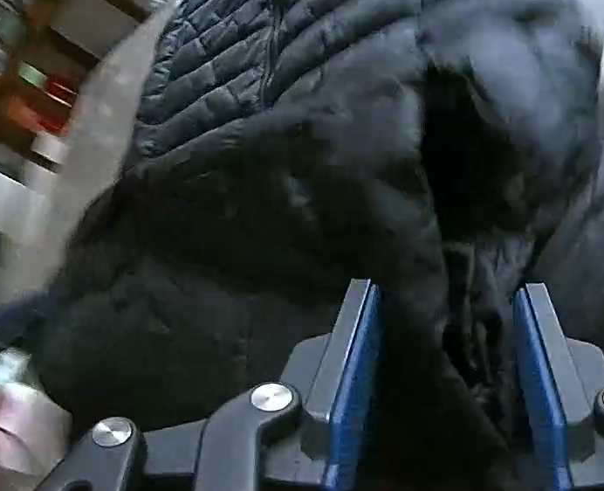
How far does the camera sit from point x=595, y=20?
19.0 centimeters

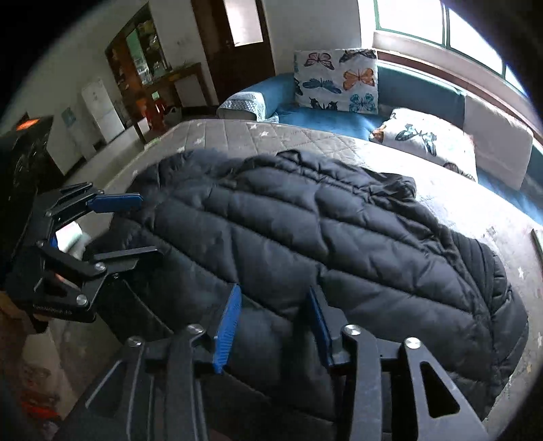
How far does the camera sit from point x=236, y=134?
38.9 centimeters

